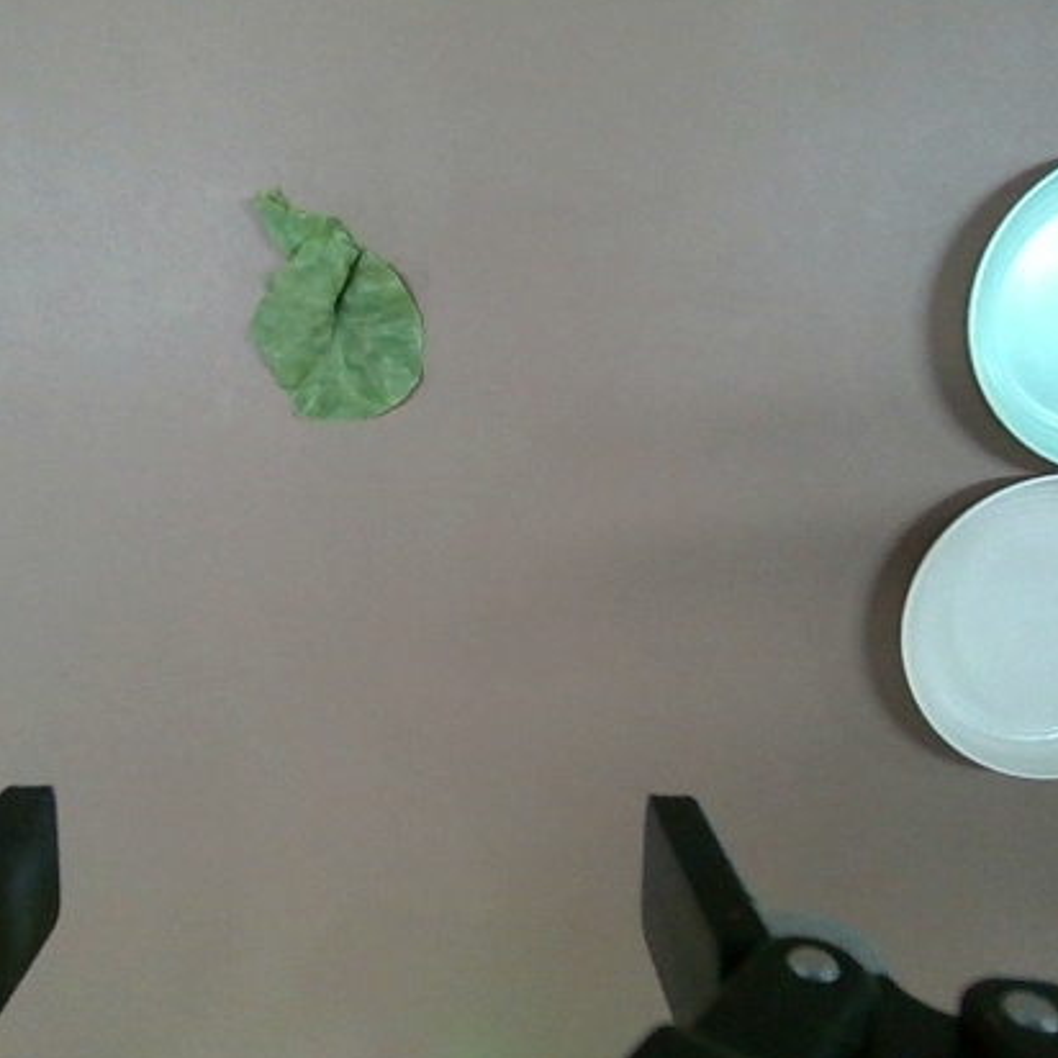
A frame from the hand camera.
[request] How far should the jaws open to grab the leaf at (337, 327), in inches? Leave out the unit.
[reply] 3.8
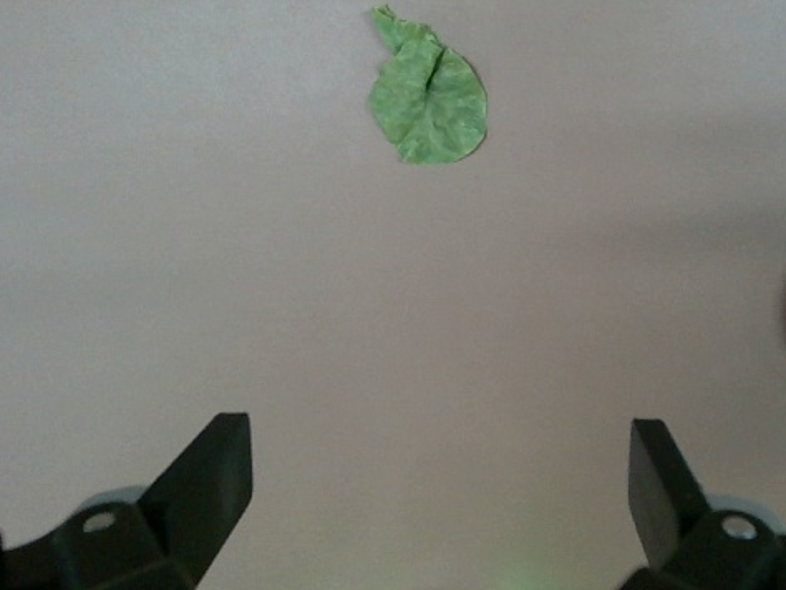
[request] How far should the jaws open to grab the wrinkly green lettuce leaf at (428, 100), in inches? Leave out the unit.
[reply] 3.8
